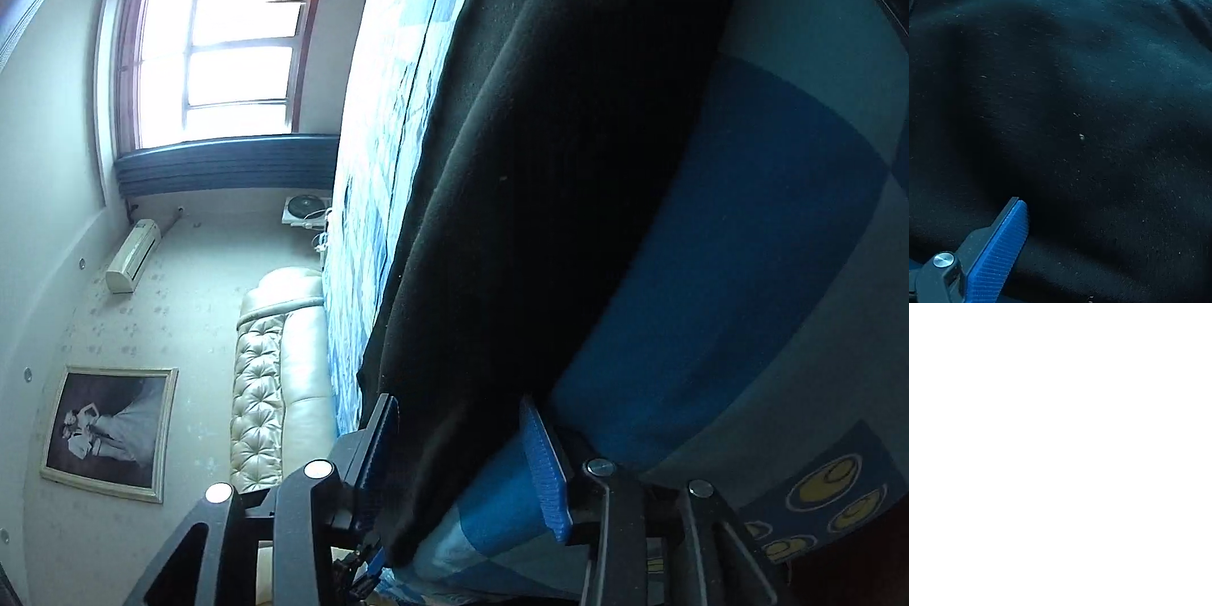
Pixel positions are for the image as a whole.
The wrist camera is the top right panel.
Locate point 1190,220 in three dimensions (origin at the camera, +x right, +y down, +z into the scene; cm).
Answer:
(5.0, 2.8, 10.5)

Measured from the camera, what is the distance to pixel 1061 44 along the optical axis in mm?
123

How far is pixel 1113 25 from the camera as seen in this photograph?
133 mm

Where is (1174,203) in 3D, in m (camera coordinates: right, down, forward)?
(0.043, 0.021, 0.107)

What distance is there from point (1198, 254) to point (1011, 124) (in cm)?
8.9

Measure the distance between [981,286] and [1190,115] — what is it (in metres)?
0.107

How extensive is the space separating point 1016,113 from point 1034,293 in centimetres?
7.0

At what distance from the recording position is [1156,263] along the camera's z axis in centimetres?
10.1

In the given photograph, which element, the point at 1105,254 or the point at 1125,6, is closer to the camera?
the point at 1105,254

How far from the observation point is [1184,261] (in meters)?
0.101

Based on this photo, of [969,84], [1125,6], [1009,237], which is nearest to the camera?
[1009,237]

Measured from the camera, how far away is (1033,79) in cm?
11.7

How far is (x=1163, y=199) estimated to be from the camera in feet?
0.351

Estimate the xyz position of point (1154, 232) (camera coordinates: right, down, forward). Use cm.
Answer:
(3.4, 3.1, 10.4)

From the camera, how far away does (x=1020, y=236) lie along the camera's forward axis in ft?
0.339

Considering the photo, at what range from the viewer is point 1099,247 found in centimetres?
10.4

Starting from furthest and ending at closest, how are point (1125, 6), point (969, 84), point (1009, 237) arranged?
point (1125, 6), point (969, 84), point (1009, 237)

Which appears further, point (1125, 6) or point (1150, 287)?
point (1125, 6)

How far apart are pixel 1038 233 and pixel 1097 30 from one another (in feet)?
0.309

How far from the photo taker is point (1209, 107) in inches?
4.83

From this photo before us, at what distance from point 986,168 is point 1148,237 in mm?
66

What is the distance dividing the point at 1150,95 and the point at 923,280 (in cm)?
11.1
